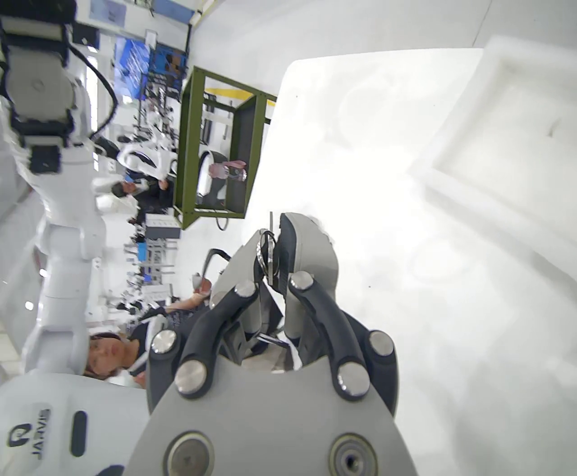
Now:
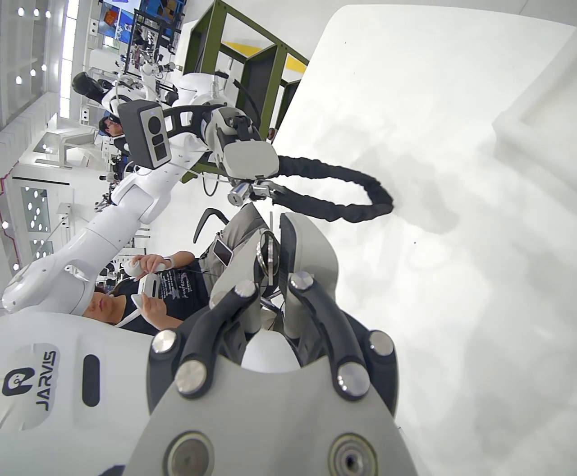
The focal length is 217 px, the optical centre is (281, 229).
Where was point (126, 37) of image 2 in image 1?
[142, 93]
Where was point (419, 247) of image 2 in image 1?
[376, 292]
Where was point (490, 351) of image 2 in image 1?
[452, 408]
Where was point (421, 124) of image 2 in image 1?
[365, 169]
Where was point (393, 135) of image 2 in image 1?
[344, 180]
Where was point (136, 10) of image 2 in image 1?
[146, 69]
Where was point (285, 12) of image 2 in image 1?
[272, 54]
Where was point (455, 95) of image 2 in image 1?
[390, 139]
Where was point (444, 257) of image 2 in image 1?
[399, 304]
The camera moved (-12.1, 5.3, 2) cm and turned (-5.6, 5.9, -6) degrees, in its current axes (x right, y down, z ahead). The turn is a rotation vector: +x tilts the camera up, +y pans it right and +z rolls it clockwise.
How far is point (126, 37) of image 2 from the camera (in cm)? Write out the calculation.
Match in image 1: (142, 93)
Lens distortion: too large to triangulate
Depth by eye ≈ 413.7 cm
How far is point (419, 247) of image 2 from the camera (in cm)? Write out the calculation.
Match in image 1: (376, 292)
Lens distortion: small
Without the rotation = (376, 292) rotated by (5.6, -5.9, 6) degrees = (343, 276)
Disparity in x = 343 − 419 = -76 px
Pixels from centre = 343 − 281 = 62 px
Depth = (focal length × move right − pixels from centre × move ahead) / disparity = (217 × (-12.1) − 62 × 2) / (-76) = (-2625.7 − 124) / (-76) = -2749.7 / (-76) = 36.2 cm
